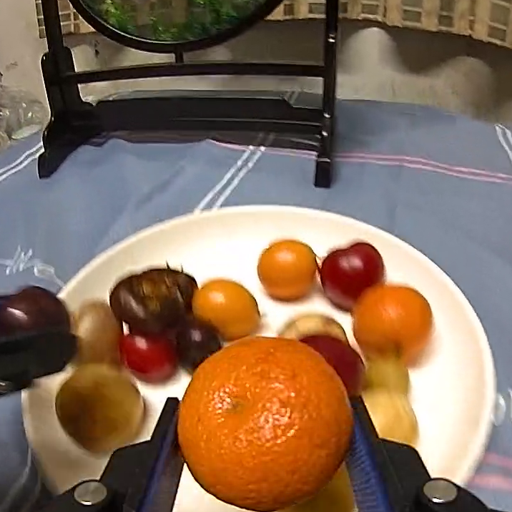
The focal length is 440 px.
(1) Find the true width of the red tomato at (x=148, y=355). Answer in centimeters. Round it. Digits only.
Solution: 3
